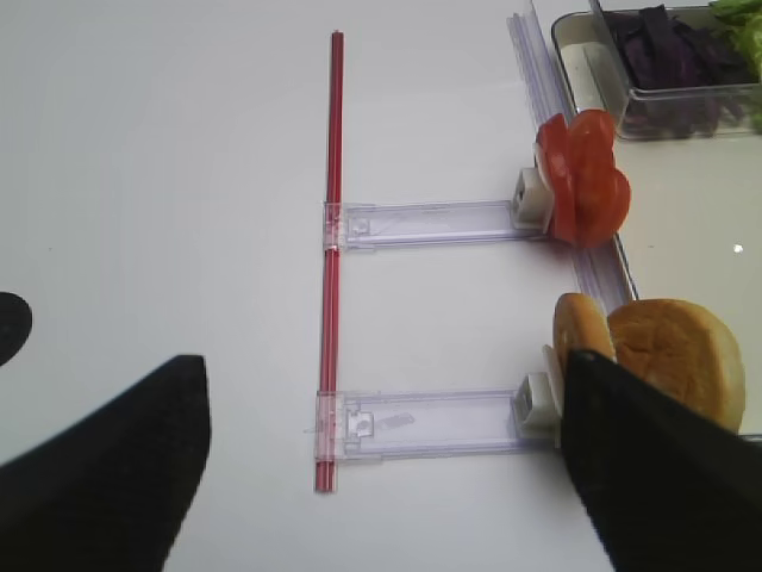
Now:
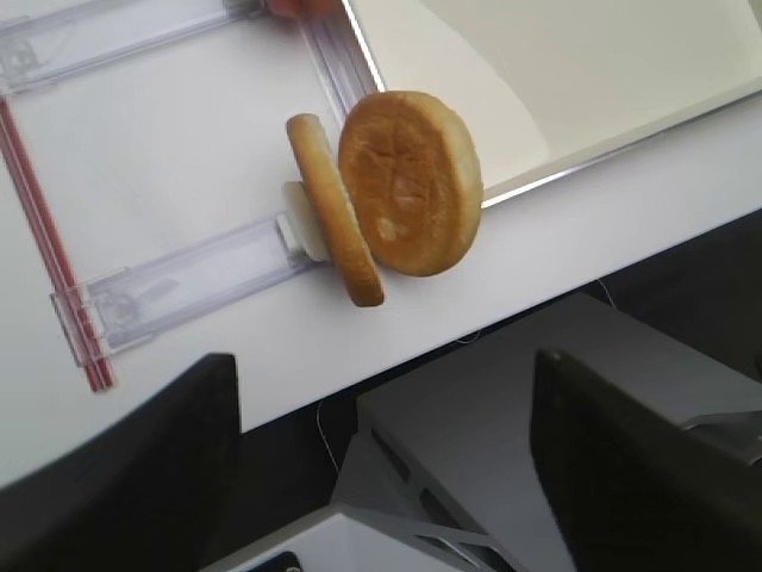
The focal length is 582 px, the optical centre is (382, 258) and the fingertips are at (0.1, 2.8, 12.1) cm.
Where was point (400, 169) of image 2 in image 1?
[656, 364]
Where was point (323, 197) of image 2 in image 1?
[592, 347]
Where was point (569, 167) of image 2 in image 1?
out of view
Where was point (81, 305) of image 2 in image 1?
[334, 409]
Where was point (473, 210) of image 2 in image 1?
[733, 410]
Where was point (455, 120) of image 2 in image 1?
[721, 326]
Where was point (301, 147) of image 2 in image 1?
[578, 308]
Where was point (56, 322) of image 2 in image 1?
[313, 416]
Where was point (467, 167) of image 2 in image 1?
[731, 366]
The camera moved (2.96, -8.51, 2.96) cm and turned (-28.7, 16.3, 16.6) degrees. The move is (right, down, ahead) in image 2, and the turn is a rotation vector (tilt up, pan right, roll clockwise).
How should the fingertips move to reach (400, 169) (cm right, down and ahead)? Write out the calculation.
Same point in image 1: (656, 364)
Lens distortion: small
With the camera's turn undone = (656, 364) rotated by (28.7, -16.3, -16.6) degrees = (459, 11)
Shift in y = 11 - 169 = -158 px
Pixels from centre = 11 - 258 = -247 px
Depth = (focal length * move down - pixels from centre * move ahead) / shift = (582 * (-8.51) - (-247) * 2.96) / (-158) = (-4952.82 - (-731.12)) / (-158) = -4221.7 / (-158) = 26.7 cm
Right of the camera = (x - centre x) * depth / focal length = (400 - 382) * 26.7 / 582 = 0.8 cm
Down from the camera = (y - centre y) * depth / focal length = (169 - 258) * 26.7 / 582 = -4.1 cm
Offset = (right, down, depth) - fingertips = (0.8, -4.1, 26.7) - (0.1, 2.8, 12.1) = (0.7, -6.9, 14.6) cm
Between the fingers? no
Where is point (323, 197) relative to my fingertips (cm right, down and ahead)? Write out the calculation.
Same point in image 1: (592, 347)
Lens distortion: small
With the camera's turn undone = (592, 347) rotated by (28.7, -16.3, -16.6) degrees = (398, 10)
Shift in y = 10 - 197 = -187 px
Pixels from centre = 10 - 258 = -248 px
Depth = (focal length * move down - pixels from centre * move ahead) / shift = (582 * (-8.51) - (-248) * 2.96) / (-187) = (-4952.82 - (-734.08)) / (-187) = -4218.74 / (-187) = 22.6 cm
Right of the camera = (x - centre x) * depth / focal length = (323 - 382) * 22.6 / 582 = -2.3 cm
Down from the camera = (y - centre y) * depth / focal length = (197 - 258) * 22.6 / 582 = -2.4 cm
Offset = (right, down, depth) - fingertips = (-2.3, -2.4, 22.6) - (0.1, 2.8, 12.1) = (-2.4, -5.2, 10.5) cm
Between the fingers? no
